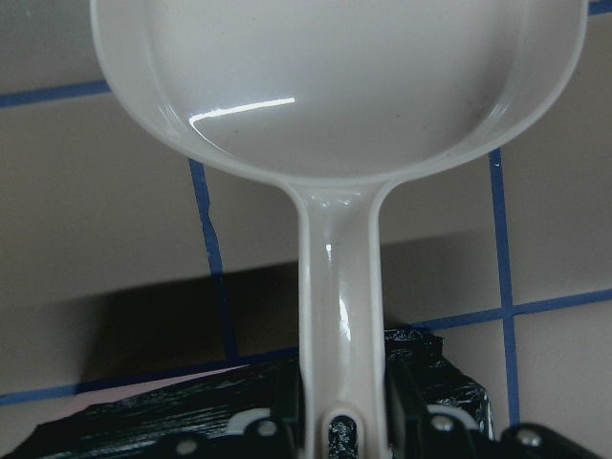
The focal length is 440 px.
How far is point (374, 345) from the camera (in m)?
0.161
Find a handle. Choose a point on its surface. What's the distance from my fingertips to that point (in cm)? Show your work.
Where the fingertips would meet: pixel (340, 389), depth ≈ 16.0 cm
Handle: pixel (340, 298), depth ≈ 17.0 cm
Ahead = object depth - fingertip depth = 17.0 - 16.0 = 1.0 cm
Right of the fingertips ≈ 0.1 cm
Down from the fingertips ≈ -3.1 cm
Distance = √(ahead² + right² + down²) = √(1.0² + 0.1² + (-3.1)²) = 3.3 cm
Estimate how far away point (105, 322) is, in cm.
35.4
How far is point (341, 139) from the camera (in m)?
0.232
